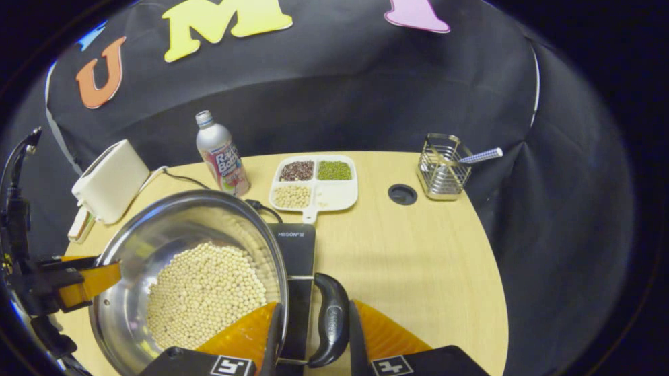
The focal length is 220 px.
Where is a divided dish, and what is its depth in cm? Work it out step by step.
Location: (315, 181)
Opposite edges: (270, 189), (358, 189)
Size in pixels = 358 − 270 = 88 px
Physical size ≈ 16.1 cm
Distance = focal length × physical size ÷ size in pixels = 220 × 16.1 ÷ 88 = 40.3 cm
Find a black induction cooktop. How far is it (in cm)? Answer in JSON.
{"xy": [297, 263], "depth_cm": 25.2}
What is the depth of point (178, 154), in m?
0.60
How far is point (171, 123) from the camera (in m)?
0.50
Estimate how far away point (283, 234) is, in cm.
28.1
